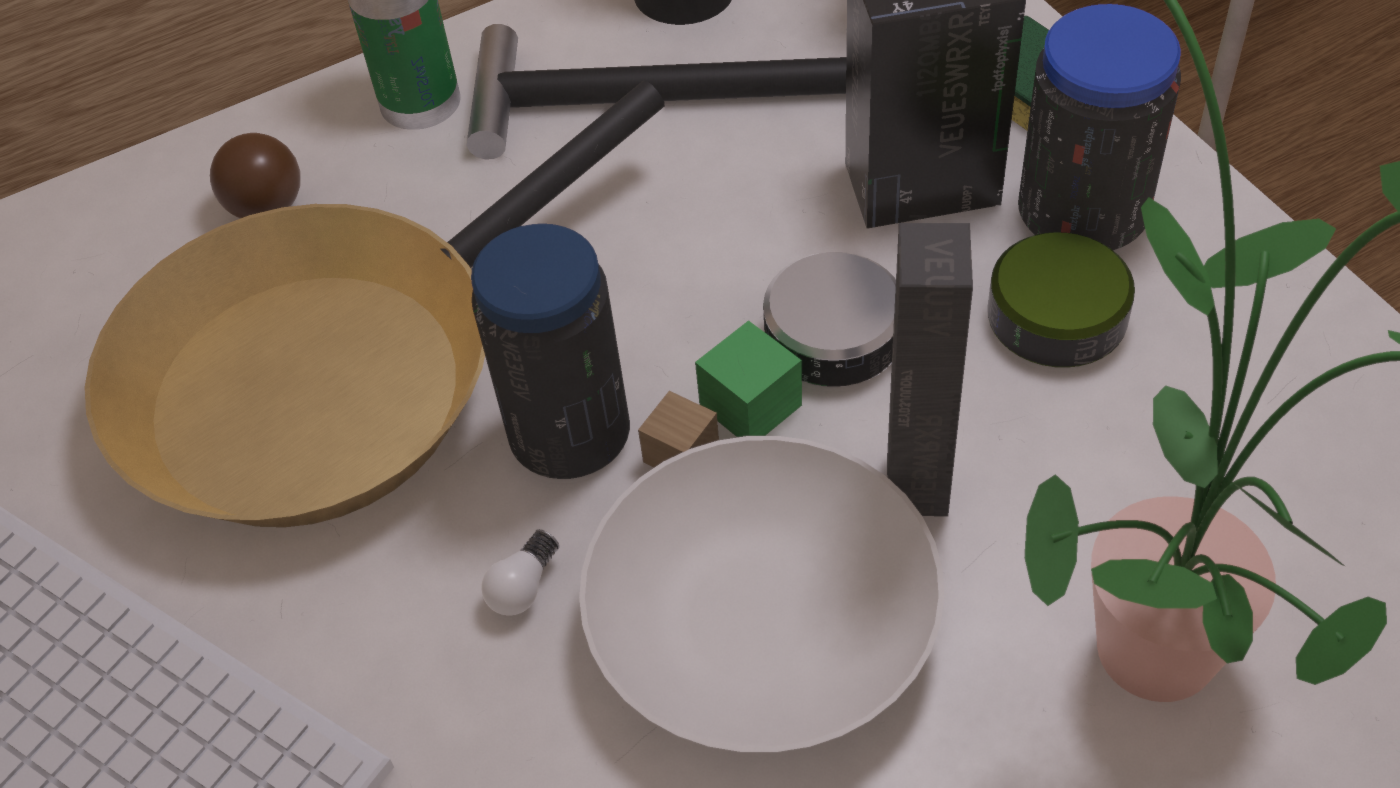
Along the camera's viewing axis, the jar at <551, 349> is 33.2 in out.
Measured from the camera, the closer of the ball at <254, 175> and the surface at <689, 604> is the surface at <689, 604>.
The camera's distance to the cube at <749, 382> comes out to 36.4 in.
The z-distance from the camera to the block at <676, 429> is 36.3 in.
